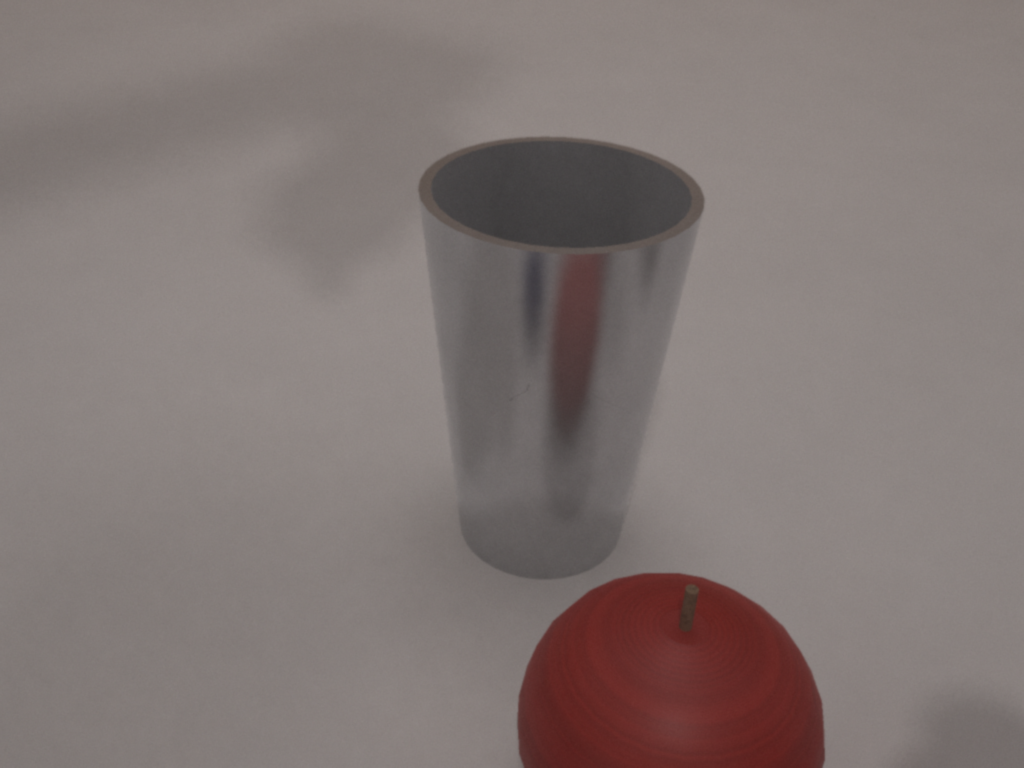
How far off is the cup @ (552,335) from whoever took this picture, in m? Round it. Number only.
0.23
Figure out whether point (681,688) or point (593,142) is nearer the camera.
point (681,688)
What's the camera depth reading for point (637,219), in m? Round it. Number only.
0.27
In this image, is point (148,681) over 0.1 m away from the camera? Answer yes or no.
Yes
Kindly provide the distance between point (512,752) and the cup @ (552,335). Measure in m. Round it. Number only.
0.10
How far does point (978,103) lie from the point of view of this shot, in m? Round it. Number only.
0.64
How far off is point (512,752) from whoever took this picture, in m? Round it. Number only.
0.24
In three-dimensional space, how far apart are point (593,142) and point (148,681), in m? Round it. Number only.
0.18
